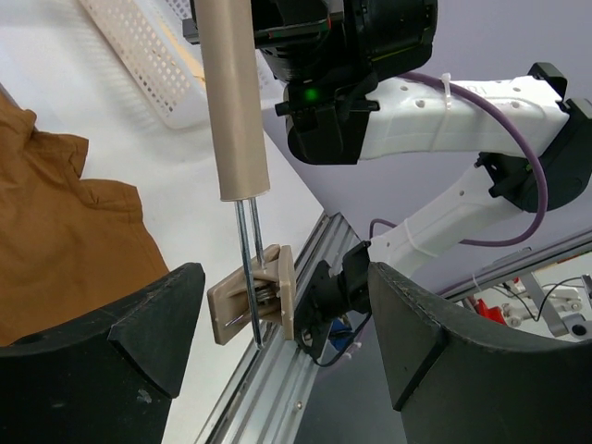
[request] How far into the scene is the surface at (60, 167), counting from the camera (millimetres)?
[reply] It's about 352 mm away.
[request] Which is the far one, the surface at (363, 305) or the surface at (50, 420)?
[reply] The surface at (363, 305) is further.
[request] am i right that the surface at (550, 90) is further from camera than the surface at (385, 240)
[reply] no
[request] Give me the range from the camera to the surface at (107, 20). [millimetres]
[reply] The surface at (107, 20) sits about 495 mm away.
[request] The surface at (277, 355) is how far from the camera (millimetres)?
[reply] It's roughly 484 mm from the lens.
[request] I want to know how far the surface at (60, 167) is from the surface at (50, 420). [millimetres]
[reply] My estimate is 358 mm.
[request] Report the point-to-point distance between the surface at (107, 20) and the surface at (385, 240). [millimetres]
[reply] The distance is about 492 mm.
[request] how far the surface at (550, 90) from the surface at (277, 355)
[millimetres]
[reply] Best guess: 424 mm.
